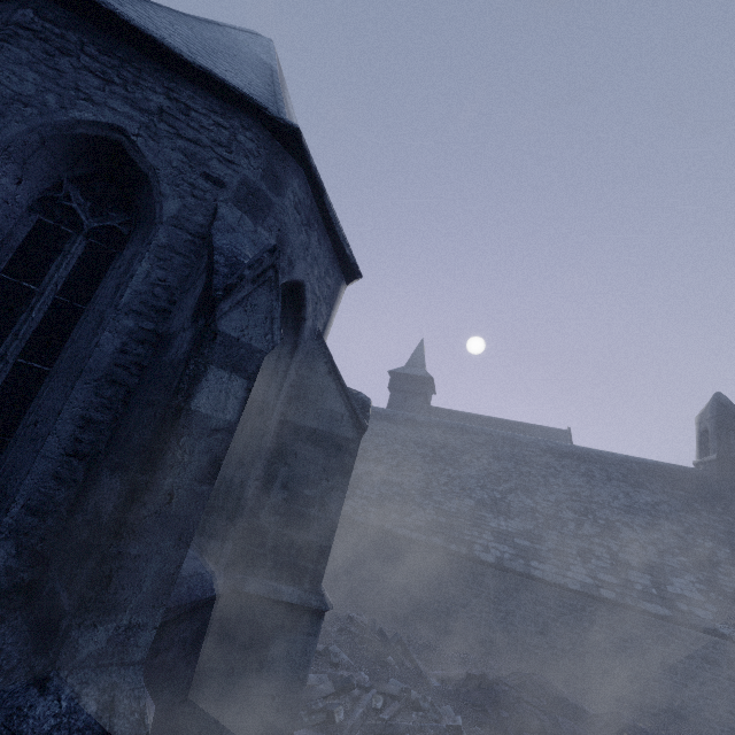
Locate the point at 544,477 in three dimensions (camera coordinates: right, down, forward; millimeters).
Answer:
(8200, 5069, 16984)

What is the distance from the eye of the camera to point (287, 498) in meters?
5.43

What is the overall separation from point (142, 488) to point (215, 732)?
424 cm

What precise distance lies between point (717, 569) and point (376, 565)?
11789mm

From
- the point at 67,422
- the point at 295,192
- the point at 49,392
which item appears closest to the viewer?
the point at 67,422

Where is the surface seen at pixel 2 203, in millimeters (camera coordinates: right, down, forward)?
(-3165, -1420, 3189)

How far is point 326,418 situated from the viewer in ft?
19.3

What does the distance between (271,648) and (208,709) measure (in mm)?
914

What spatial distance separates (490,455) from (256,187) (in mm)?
17538

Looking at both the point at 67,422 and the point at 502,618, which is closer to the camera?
the point at 67,422

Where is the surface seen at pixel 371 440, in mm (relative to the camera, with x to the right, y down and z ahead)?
(216, 3910, 19703)

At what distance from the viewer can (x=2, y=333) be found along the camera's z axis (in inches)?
127

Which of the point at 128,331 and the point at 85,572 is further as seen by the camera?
the point at 128,331

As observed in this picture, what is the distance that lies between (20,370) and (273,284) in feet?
7.91

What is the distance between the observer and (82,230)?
11.9ft

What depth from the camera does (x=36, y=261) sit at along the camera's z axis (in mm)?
3412

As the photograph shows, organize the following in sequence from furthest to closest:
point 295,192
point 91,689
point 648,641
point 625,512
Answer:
1. point 625,512
2. point 648,641
3. point 295,192
4. point 91,689

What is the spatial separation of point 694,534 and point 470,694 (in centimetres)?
1176

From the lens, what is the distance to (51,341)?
3.38 m

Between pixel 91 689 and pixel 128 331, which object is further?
pixel 128 331

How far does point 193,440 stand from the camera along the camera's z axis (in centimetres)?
255

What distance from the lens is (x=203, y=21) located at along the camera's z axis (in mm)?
5820

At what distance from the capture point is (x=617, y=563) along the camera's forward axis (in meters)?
12.8
